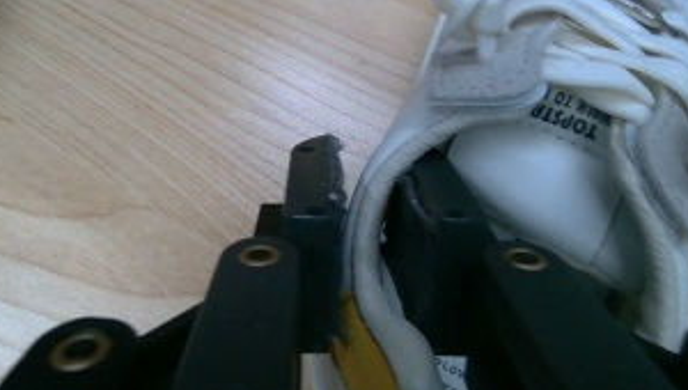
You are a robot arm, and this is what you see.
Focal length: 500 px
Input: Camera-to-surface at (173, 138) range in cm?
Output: 14.3 cm
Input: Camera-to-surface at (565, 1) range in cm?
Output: 8.1 cm
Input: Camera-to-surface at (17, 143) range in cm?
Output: 14.1 cm
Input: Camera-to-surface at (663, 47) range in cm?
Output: 8.3 cm
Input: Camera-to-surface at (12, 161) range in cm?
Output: 13.9 cm
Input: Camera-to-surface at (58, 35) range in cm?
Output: 15.1 cm
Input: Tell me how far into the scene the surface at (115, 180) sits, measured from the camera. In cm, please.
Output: 13.9 cm
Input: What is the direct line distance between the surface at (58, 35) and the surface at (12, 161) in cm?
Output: 4.3 cm
